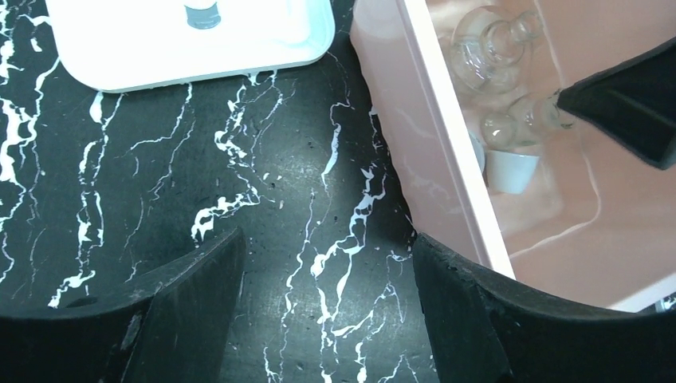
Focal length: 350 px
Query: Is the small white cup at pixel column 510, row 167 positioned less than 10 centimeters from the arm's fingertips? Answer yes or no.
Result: no
